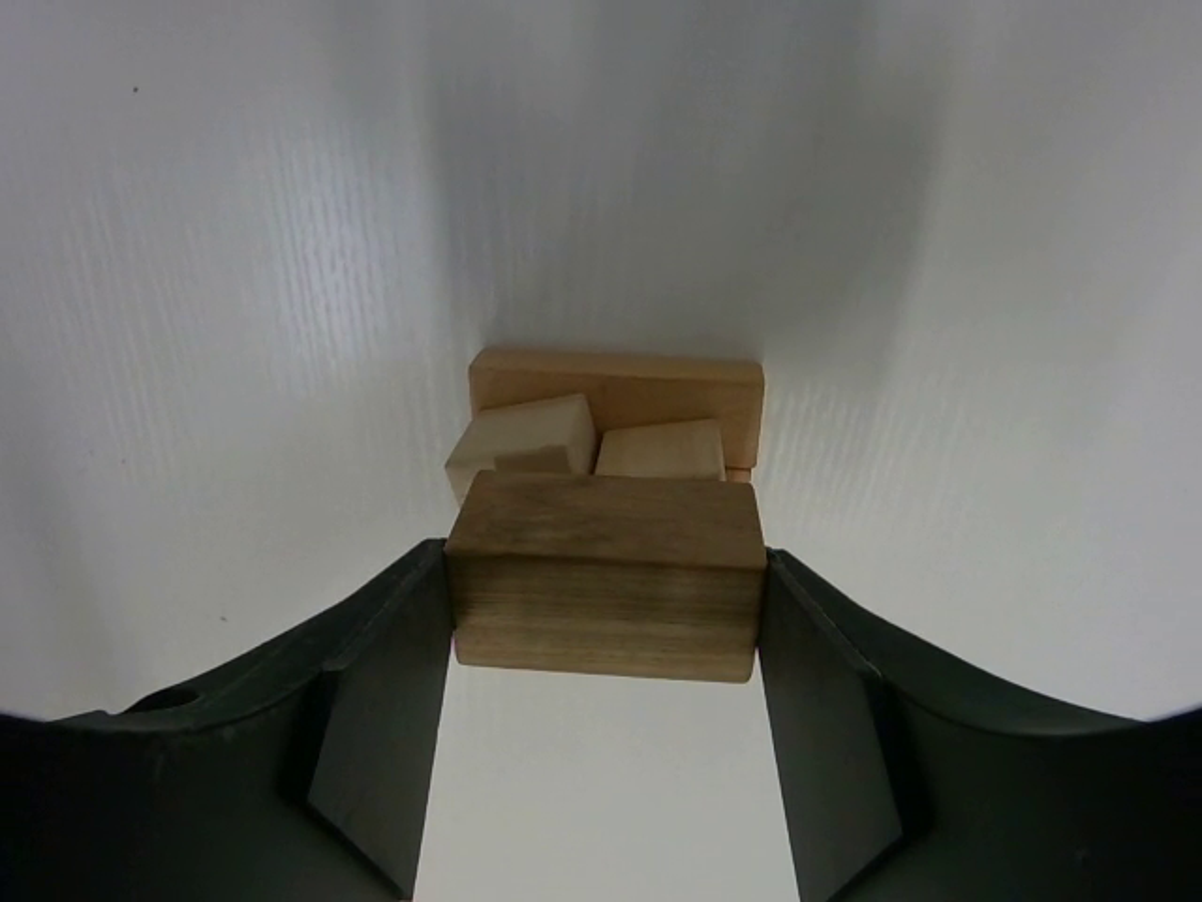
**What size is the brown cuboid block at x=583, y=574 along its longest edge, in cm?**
6 cm

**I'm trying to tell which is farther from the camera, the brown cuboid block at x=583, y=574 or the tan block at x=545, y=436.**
The tan block

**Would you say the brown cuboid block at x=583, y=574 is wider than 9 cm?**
No

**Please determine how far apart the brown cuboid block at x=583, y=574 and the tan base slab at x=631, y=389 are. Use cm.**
7 cm

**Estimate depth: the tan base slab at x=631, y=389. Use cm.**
19 cm

